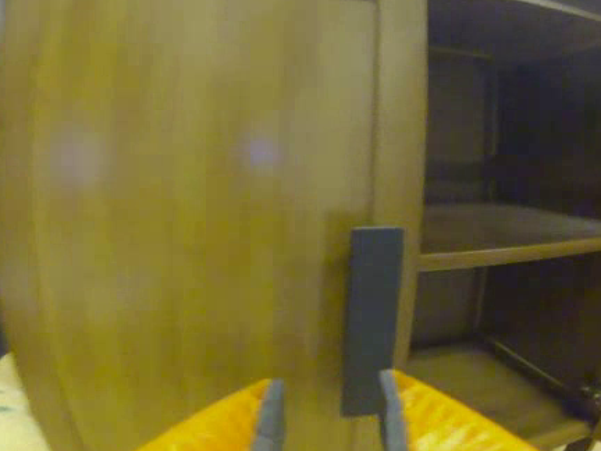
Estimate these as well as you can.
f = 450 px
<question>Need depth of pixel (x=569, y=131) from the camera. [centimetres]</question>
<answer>Depth: 43.2 centimetres.</answer>
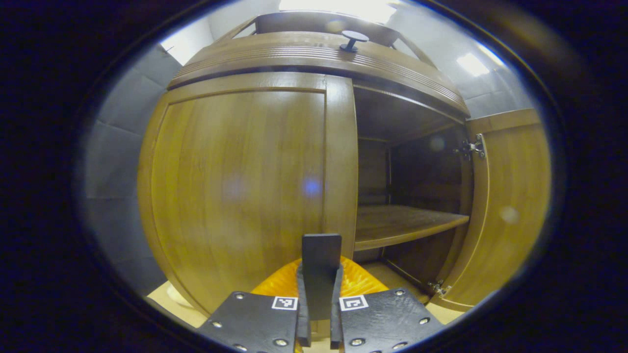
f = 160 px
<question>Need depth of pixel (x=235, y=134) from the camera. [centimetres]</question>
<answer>Depth: 13.7 centimetres.</answer>
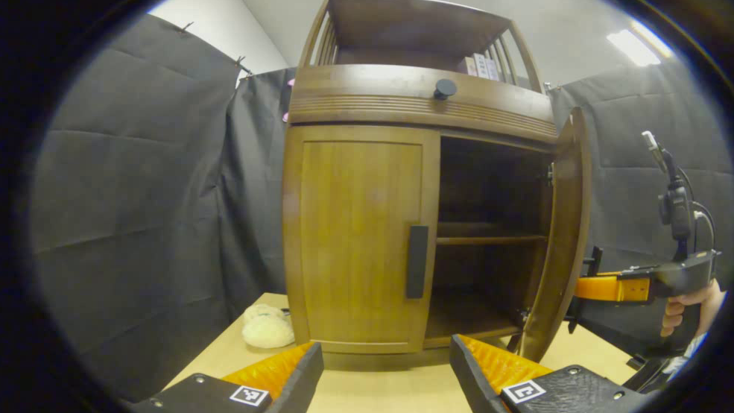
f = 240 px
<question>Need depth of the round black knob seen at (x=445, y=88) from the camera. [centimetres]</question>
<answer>Depth: 36.8 centimetres.</answer>
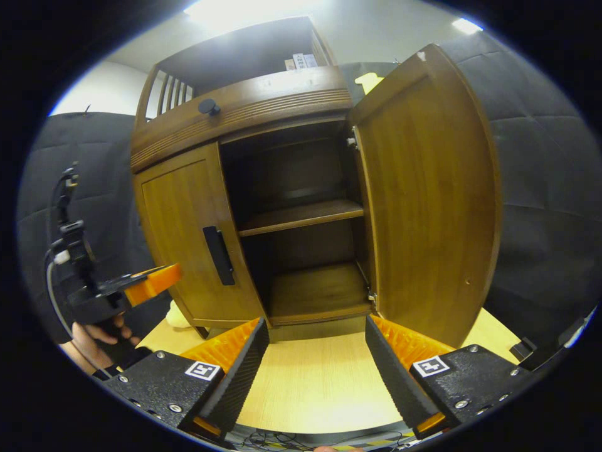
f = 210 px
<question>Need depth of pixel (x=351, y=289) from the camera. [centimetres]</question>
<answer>Depth: 54.8 centimetres.</answer>
